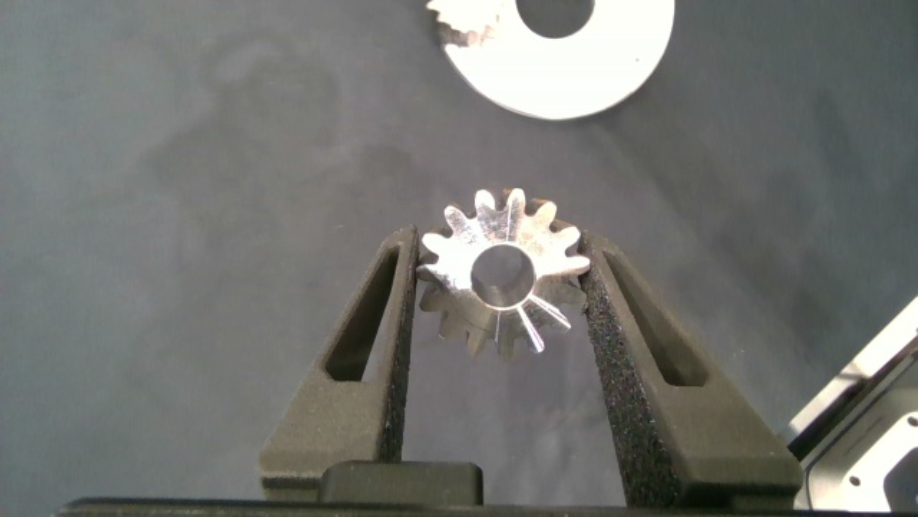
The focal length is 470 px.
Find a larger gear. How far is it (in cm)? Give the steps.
Pixel: (498, 313)
Edge pixels: (501, 206), (508, 354)
Size in the image = √((508 − 501)² + (354 − 206)²) = 148 px
Real size ≈ 3.5 cm
Distance from the camera = focal length × real size / size in the image = 470 × 3.5 / 148 = 11.1 cm
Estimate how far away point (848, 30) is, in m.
0.29
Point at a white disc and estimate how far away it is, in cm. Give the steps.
Pixel: (555, 79)
Edge pixels: (451, 59), (659, 59)
Size in the image = 659 − 451 = 208 px
Real size ≈ 12.1 cm
Distance from the camera = focal length × real size / size in the image = 470 × 12.1 / 208 = 27.3 cm
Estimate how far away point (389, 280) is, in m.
0.10
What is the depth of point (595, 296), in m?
0.10
